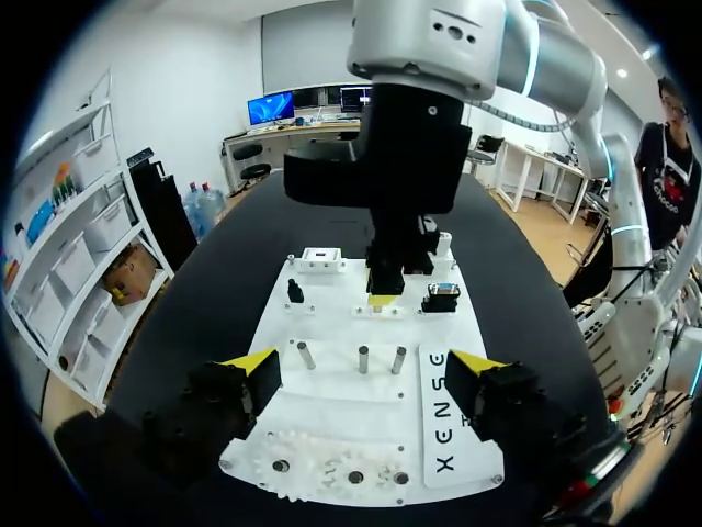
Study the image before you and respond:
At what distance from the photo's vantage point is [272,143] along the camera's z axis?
2607mm

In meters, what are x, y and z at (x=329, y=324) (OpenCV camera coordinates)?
(-0.035, 0.061, 0.247)

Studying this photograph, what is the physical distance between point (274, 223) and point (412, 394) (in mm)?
392

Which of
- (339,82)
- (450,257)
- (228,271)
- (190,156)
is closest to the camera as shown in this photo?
(450,257)

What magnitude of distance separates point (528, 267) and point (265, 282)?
0.423 m

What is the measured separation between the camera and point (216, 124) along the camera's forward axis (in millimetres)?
1844

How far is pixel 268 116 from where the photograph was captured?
7.701 ft

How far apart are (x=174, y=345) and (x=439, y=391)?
316 millimetres

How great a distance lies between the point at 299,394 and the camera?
0.596 ft

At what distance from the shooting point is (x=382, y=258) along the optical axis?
0.552ft

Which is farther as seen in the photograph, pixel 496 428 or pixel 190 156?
pixel 190 156

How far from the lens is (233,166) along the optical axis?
2293mm

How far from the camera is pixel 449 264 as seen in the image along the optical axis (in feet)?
0.953

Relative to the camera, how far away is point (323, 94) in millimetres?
2436

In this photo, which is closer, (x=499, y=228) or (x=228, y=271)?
(x=228, y=271)

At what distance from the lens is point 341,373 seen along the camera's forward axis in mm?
199

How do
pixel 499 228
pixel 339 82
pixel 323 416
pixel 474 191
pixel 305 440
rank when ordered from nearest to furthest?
pixel 305 440 < pixel 323 416 < pixel 499 228 < pixel 474 191 < pixel 339 82

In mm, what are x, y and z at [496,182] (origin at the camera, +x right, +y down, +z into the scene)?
(1618, -1030, 2305)

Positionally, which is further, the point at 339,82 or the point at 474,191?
the point at 339,82

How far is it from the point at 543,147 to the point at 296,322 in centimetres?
277.2

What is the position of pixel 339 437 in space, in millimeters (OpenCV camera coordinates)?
(-18, 140, 154)

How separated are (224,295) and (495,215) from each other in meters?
0.561

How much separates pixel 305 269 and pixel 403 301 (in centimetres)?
13.6
